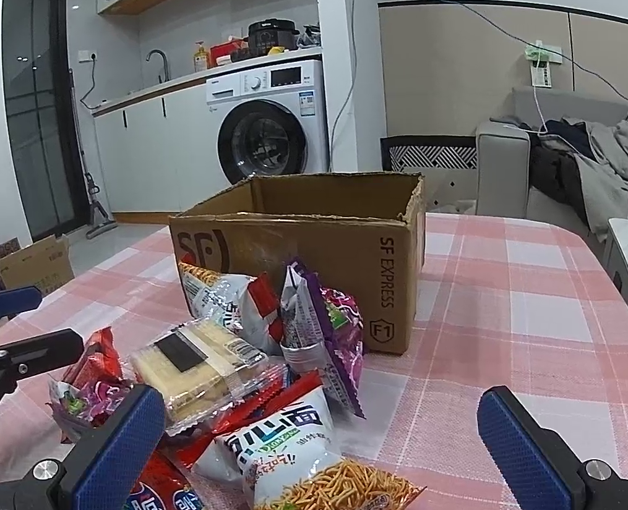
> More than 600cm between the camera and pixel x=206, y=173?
No.
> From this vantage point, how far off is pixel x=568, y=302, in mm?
376mm.
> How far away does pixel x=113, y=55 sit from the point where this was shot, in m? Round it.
3.08m.
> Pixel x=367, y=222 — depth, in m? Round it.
0.29m.
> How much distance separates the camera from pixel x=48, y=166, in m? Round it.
2.72m.
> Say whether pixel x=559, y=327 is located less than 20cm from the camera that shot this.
No.
